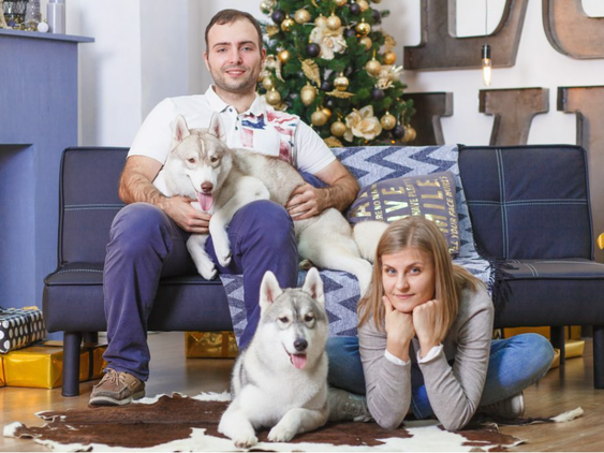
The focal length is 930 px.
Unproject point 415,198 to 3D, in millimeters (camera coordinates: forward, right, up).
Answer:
(3365, 411, 103)

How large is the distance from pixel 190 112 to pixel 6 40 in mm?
1306

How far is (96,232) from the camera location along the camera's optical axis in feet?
11.3

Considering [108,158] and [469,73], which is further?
[469,73]

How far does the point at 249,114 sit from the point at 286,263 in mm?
789

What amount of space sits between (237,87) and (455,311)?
1.32m

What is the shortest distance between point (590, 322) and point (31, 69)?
267cm

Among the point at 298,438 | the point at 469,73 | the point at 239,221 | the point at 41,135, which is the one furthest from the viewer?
the point at 469,73

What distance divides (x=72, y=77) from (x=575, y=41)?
252 cm

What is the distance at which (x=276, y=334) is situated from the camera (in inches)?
89.1

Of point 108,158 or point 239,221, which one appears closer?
point 239,221

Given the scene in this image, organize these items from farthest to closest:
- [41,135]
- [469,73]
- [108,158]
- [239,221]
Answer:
[469,73] → [41,135] → [108,158] → [239,221]

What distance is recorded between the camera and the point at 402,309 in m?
2.35

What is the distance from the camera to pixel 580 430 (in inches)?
100

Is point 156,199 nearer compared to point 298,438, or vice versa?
point 298,438

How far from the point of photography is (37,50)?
167 inches

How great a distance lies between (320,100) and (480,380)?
2.63 m

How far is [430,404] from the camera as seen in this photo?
8.15 feet

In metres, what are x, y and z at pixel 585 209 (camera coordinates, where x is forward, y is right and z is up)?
(3.57, 1.09, 0.06)

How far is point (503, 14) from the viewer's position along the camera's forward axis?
4.97 metres

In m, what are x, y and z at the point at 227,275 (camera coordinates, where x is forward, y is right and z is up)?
(2.99, -0.24, -0.16)

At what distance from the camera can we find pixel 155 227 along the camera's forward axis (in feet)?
9.34

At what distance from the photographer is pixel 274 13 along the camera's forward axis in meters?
4.88
